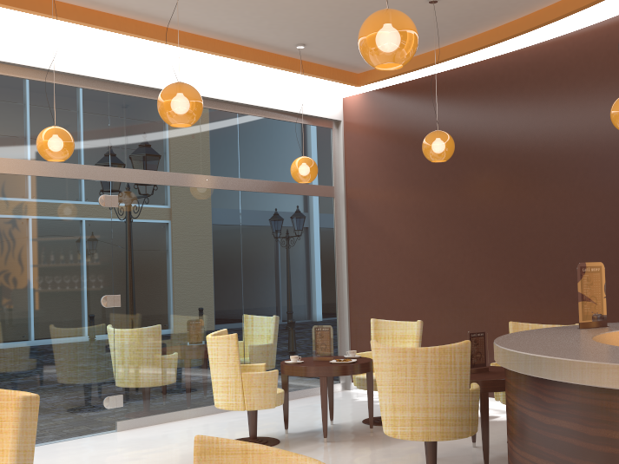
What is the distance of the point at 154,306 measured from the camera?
26.4 ft

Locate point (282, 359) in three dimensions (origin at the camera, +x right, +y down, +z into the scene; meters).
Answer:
(-0.32, 1.53, 9.20)

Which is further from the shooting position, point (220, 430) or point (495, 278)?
point (495, 278)

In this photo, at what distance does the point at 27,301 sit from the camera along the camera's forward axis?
23.4 feet

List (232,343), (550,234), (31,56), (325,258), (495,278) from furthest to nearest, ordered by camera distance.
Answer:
(325,258) > (495,278) > (550,234) > (31,56) > (232,343)

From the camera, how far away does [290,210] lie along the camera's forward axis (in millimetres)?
9446

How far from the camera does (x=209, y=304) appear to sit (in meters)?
8.52

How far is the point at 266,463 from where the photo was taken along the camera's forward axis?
218cm

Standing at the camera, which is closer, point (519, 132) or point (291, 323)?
point (519, 132)

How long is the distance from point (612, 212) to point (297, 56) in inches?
153

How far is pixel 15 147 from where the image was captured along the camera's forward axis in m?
7.15

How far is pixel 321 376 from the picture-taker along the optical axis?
268 inches

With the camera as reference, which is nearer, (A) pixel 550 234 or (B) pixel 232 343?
(B) pixel 232 343

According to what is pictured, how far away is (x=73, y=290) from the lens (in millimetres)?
7444

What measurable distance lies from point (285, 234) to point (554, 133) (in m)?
3.38

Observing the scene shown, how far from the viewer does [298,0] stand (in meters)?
7.08

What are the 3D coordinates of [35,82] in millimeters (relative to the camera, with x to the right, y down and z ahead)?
(-2562, -1393, 7328)

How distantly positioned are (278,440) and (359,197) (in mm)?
3831

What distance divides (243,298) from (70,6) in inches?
142

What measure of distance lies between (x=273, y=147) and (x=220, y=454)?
7.28m

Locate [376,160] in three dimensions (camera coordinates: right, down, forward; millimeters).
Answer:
(837, -888, 9634)

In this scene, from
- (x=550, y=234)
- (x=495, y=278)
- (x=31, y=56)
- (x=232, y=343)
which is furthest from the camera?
(x=495, y=278)

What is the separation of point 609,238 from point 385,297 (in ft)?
10.2
